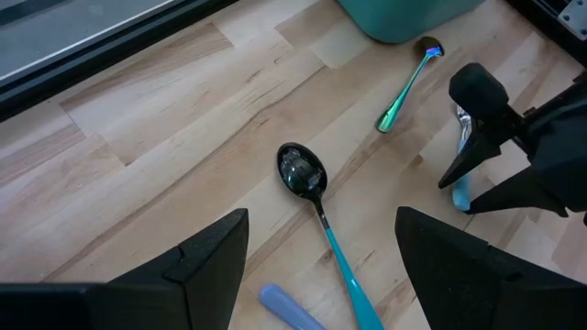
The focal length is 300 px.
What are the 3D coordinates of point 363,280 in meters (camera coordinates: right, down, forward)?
(0.061, 0.101, 0.268)

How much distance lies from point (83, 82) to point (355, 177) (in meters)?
0.277

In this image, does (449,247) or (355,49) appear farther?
(355,49)

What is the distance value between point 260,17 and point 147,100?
16.1cm

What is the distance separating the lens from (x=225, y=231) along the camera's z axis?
0.277ft

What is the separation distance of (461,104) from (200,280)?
0.836ft

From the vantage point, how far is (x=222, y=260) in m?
0.079

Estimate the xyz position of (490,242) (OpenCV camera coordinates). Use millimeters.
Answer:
(202, 77, 306)

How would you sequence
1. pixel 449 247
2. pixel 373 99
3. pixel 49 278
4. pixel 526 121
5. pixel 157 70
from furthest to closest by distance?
pixel 373 99, pixel 157 70, pixel 526 121, pixel 49 278, pixel 449 247

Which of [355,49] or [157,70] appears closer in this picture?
[157,70]

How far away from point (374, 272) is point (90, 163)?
10.64 inches

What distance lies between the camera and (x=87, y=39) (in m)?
0.278

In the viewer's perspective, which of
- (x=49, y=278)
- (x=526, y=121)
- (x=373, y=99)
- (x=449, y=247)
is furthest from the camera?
(x=373, y=99)

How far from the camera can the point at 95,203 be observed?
0.246 m

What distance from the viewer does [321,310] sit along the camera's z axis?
0.252 meters

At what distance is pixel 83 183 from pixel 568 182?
367 mm

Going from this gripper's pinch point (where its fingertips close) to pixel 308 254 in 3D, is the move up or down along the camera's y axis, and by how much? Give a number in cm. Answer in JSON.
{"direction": "down", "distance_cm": 5.8}

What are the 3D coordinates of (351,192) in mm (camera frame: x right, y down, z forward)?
(55, 25, 294)

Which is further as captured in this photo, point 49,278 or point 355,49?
point 355,49

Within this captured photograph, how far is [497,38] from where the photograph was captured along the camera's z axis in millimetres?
416

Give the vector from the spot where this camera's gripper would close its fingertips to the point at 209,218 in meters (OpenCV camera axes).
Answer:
(-0.086, 0.025, 0.150)

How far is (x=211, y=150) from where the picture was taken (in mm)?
281

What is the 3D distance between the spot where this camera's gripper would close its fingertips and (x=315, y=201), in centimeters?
16.3

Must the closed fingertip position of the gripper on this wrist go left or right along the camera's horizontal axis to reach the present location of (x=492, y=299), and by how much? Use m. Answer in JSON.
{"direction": "right", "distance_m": 0.031}

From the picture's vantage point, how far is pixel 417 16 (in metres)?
0.339

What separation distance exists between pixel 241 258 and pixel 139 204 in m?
0.194

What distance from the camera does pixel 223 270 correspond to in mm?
80
